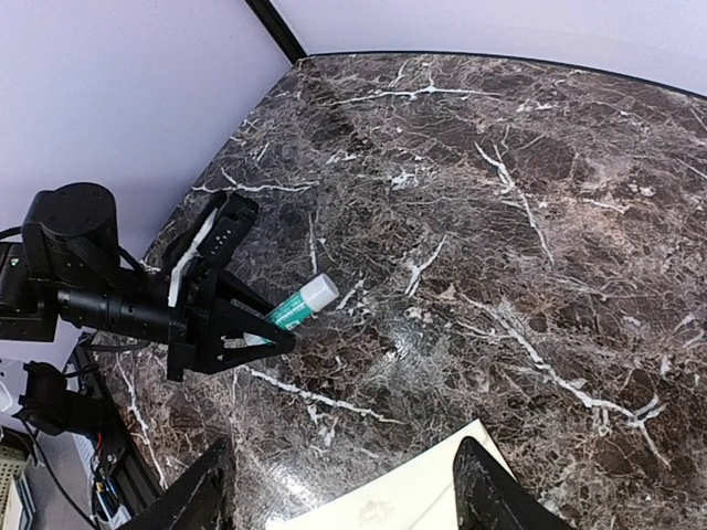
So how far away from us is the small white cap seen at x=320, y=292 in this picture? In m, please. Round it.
0.30
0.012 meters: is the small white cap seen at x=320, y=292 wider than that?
yes
